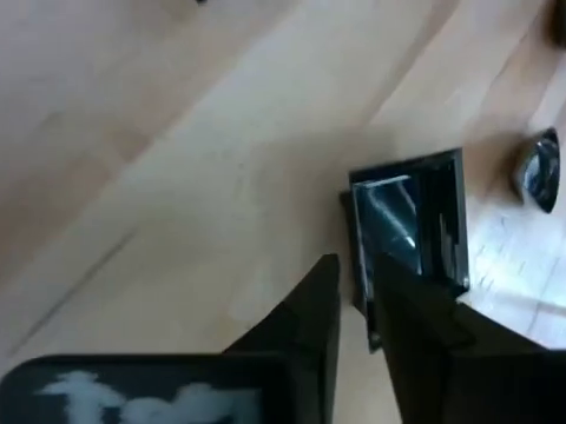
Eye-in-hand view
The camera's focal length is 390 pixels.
Measured sideways from the fingers, the position of the square plate near (416, 230) is 24 millimetres right.
For the fingertips to be even with the square plate near (416, 230), the arm must advance 42 millimetres.
